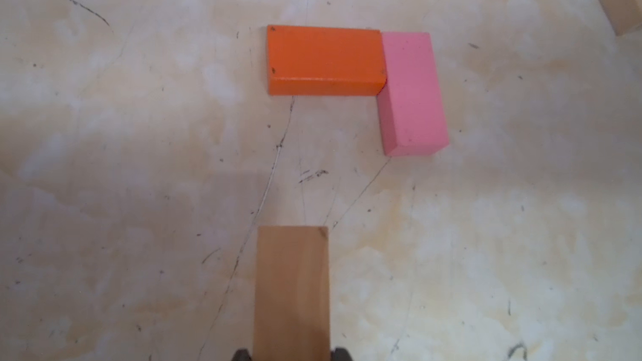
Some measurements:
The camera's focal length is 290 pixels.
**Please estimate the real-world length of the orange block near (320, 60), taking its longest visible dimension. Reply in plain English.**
From one end to the other, the orange block near (320, 60) is roughly 2.4 inches.

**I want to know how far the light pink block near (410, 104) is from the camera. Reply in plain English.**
In camera coordinates, the light pink block near (410, 104) has a depth of 5.8 inches.

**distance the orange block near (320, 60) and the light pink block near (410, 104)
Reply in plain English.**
The segment joining the orange block near (320, 60) and the light pink block near (410, 104) has a length of 2.0 inches.

